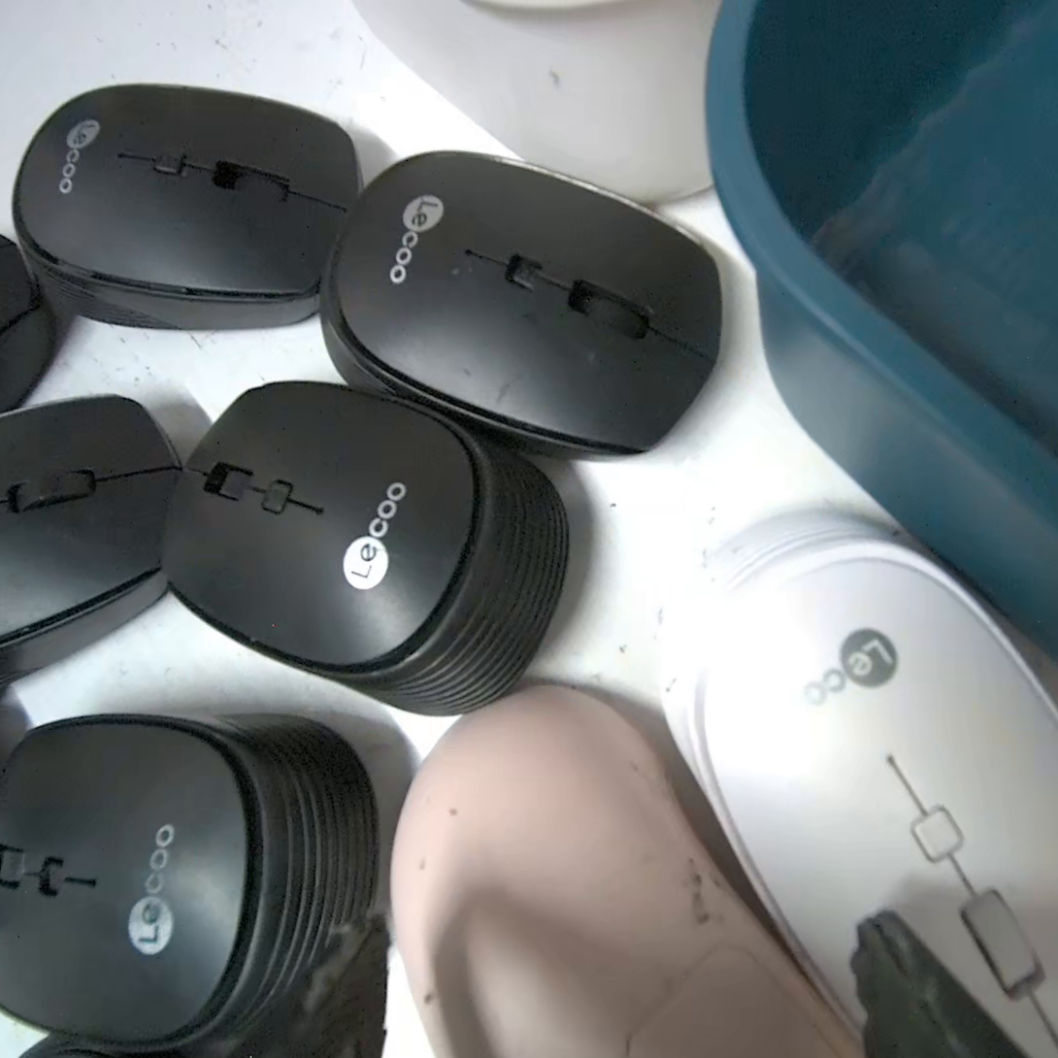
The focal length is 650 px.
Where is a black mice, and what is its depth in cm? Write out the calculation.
Position in the image: (520, 304)
Edge pixels: (341, 238), (713, 367)
Apparent size = √((713 − 341)² + (367 − 238)²) = 394 px
Real size ≈ 8.7 cm
Distance = focal length × real size / apparent size = 650 × 8.7 / 394 = 14.4 cm
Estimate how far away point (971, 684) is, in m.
0.11
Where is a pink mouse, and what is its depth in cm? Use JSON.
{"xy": [588, 907], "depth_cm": 10.4}
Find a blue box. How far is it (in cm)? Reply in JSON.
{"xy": [909, 381], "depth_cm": 7.8}
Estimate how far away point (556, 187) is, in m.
0.14
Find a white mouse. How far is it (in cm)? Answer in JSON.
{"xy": [909, 767], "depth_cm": 10.5}
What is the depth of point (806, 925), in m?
0.11
